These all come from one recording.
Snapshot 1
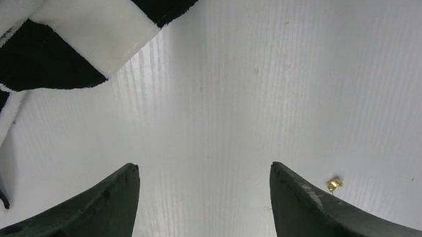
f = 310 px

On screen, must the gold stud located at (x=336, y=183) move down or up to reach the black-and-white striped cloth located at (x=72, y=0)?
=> up
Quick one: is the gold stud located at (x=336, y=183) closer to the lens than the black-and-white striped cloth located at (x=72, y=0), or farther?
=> farther
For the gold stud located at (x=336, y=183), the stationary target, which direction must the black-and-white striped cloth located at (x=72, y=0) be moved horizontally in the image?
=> right
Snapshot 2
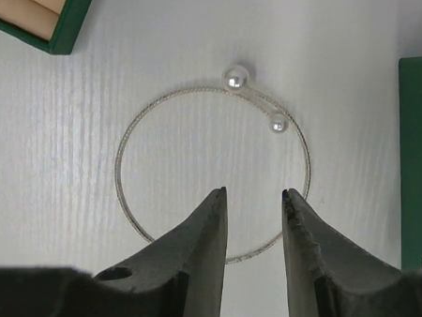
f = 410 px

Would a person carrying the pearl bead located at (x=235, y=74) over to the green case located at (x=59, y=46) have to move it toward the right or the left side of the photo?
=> left
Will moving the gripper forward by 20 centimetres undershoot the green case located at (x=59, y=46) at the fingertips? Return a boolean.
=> false
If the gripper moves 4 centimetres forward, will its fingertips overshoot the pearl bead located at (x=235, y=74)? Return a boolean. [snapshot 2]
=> false
